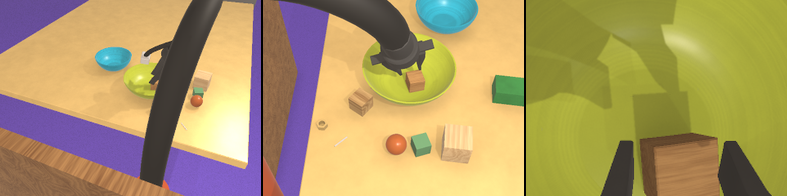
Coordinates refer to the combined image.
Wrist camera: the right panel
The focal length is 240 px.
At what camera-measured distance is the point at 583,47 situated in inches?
4.88

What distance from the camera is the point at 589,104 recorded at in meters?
0.13

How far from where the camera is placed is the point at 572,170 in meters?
0.13

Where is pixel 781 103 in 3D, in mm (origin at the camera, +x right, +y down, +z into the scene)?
(77, 4, 138)

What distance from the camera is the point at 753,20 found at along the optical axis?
0.417ft

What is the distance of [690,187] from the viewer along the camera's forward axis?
0.365 feet

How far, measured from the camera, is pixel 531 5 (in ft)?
0.30

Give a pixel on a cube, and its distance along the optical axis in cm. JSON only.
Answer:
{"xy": [680, 170], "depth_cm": 11.0}

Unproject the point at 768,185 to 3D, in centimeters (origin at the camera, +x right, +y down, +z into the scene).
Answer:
(7.0, 5.5, 13.7)

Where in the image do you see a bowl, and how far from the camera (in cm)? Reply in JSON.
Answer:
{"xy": [629, 76], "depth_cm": 13.9}

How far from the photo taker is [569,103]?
0.13 metres

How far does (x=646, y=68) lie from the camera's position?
14.2 centimetres
